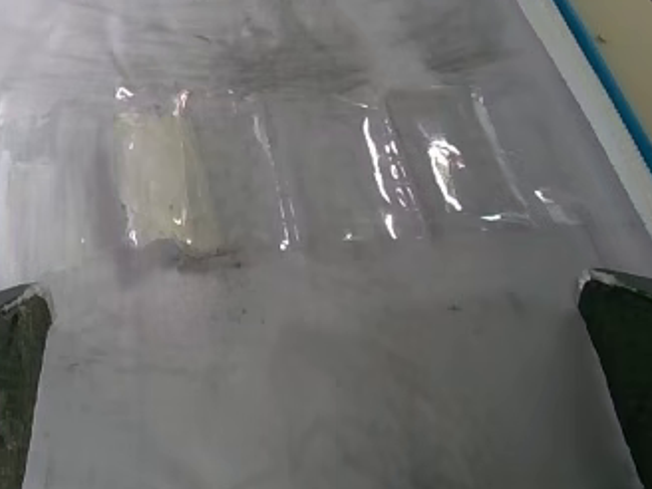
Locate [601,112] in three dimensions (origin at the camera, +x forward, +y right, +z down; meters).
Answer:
(0.131, 0.044, -0.022)

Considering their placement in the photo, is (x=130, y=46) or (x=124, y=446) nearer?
(x=124, y=446)

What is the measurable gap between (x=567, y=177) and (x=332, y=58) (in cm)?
4.4

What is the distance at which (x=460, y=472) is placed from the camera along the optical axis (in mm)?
96

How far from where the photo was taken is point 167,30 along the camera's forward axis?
0.459 feet

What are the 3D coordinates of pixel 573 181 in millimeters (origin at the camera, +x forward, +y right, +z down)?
(122, 37, -10)

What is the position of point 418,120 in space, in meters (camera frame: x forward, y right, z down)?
(0.127, 0.014, -0.020)

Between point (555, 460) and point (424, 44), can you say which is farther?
point (424, 44)

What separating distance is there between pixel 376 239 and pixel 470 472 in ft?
0.112

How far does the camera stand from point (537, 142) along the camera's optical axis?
0.126 metres

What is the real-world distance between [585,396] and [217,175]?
0.060 metres

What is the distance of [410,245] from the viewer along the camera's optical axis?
0.113 metres

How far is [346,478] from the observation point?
3.73 inches

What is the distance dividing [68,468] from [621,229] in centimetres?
8.3

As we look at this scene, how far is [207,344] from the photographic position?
0.342ft

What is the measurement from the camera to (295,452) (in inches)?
3.80

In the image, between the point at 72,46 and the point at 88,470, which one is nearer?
the point at 88,470

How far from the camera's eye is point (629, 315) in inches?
3.53

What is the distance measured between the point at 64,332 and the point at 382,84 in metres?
0.066

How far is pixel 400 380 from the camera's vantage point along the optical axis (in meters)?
0.102

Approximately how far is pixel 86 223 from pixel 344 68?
52 mm
